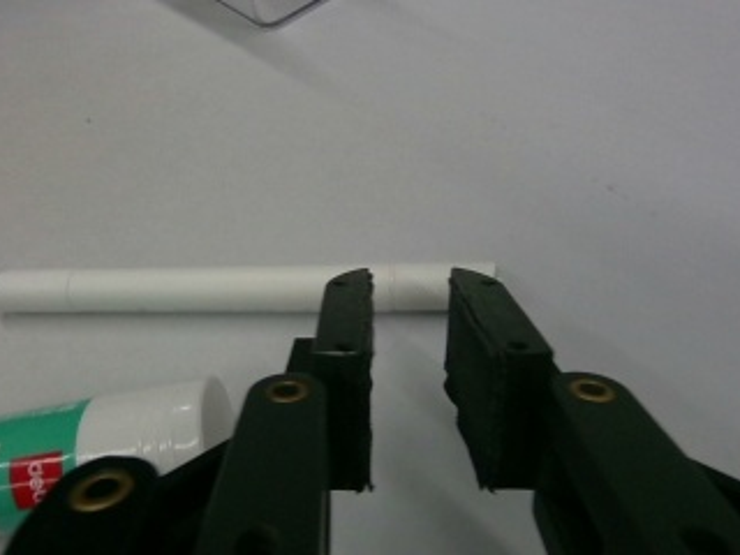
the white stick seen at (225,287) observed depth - 14.1cm
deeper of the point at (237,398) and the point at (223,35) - the point at (223,35)
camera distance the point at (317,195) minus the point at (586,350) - 3.6cm
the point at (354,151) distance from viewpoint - 17.5cm
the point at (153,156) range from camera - 18.1cm
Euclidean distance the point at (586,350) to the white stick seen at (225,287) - 9.8cm
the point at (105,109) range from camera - 19.8cm
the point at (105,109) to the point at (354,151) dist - 10.6cm
